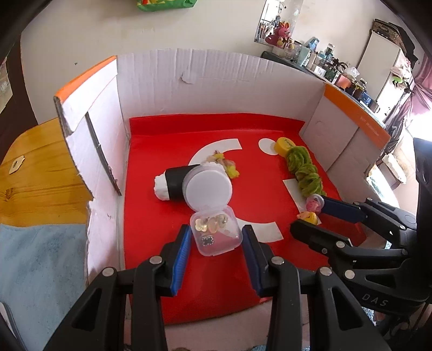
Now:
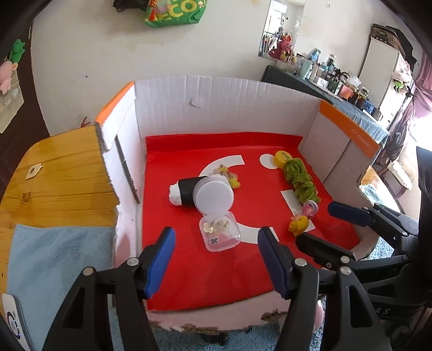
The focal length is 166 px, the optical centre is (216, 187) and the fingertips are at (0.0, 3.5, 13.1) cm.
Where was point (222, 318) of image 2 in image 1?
[221, 334]
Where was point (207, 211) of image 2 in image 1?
[200, 206]
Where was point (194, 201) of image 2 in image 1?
[184, 195]
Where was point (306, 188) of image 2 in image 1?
[311, 180]
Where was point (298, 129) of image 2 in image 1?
[300, 112]
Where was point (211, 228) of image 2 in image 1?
[204, 225]
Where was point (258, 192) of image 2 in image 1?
[258, 182]
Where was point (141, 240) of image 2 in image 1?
[122, 241]
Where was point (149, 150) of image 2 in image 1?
[134, 133]
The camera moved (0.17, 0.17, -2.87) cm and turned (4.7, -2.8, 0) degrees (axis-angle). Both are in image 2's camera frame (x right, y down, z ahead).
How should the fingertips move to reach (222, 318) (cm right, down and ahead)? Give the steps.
Same point in image 1: (221, 334)
Lens distortion: too large to triangulate
Depth by eye ~ 8.8 cm
Right of the camera ~ 0.4 cm
Down from the camera ~ 9.1 cm
Offset = (right, down, depth) - fingertips = (0.4, 9.1, 8.8) - (0.0, 3.5, 13.1) = (0.4, 5.6, -4.3) cm
Between the fingers? no
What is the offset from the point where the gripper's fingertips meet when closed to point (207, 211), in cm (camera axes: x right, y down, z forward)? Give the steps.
Same point in image 1: (200, 206)
Lens distortion: small
Corrected for the turn = (200, 206) rotated by (-4.7, 2.8, 0) degrees = (208, 220)
Shift in y = 220 - 211 = 9 px, too small to triangulate
Depth by eye ~ 15.9 cm
Right of the camera = (x - centre x) * depth / focal length = (207 - 216) * 15.9 / 166 = -0.9 cm
Down from the camera = (y - centre y) * depth / focal length = (211 - 187) * 15.9 / 166 = 2.3 cm
Offset = (right, down, depth) - fingertips = (-0.9, 2.3, 15.9) - (0.0, 3.5, 13.1) = (-0.9, -1.2, 2.8) cm
Between the fingers? no
